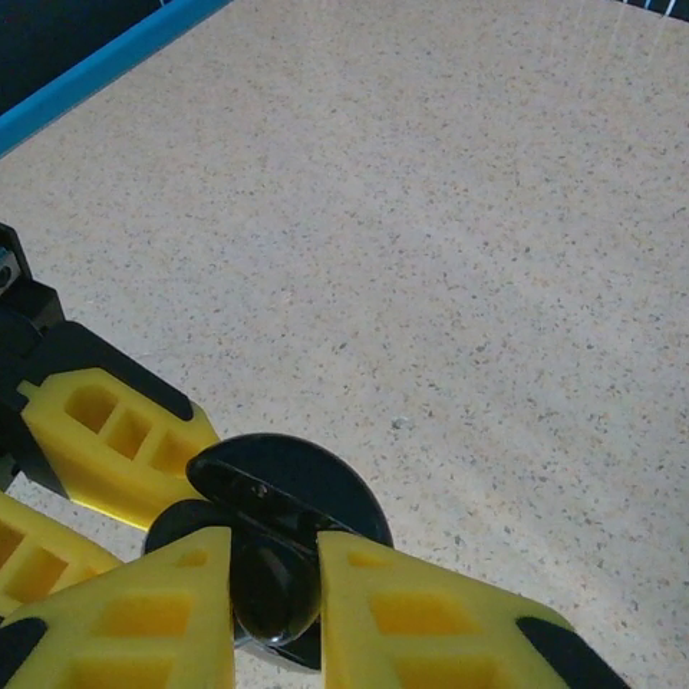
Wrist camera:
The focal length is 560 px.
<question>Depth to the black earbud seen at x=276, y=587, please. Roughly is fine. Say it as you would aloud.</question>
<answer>Nine centimetres.</answer>
